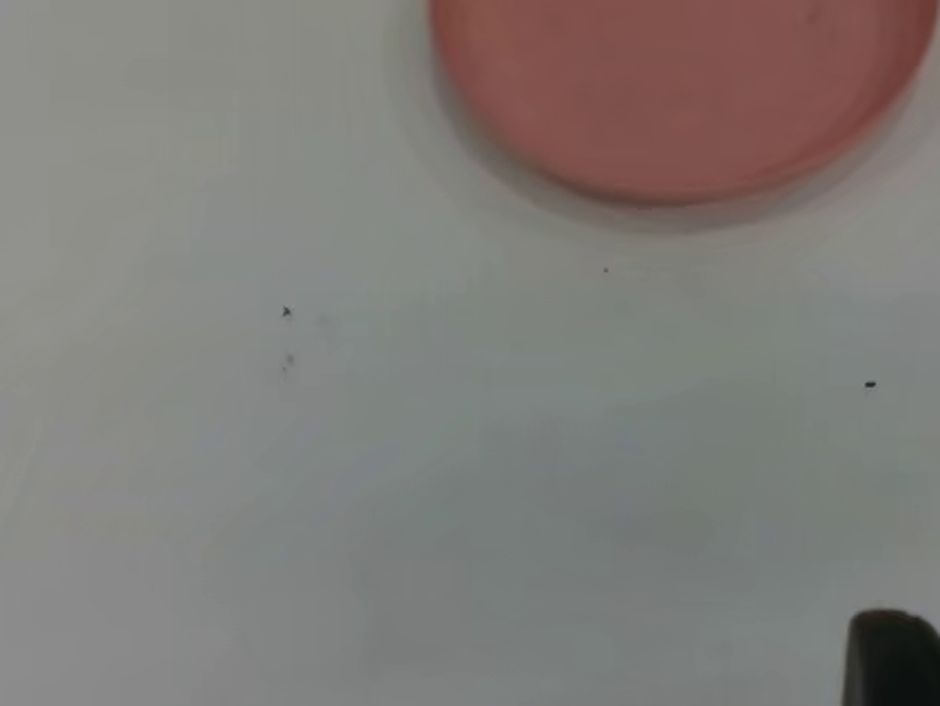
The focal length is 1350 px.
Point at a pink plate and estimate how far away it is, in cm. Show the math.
Pixel: (666, 25)
Endpoints: (432, 27), (932, 27)
Span in pixels = 932 - 432 = 500 px
Real span ≈ 19.4 cm
Distance = focal length * real span / span in pixels = 1350 * 19.4 / 500 = 52.4 cm
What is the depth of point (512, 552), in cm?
44.9
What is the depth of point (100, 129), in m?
0.535
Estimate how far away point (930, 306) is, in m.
0.482
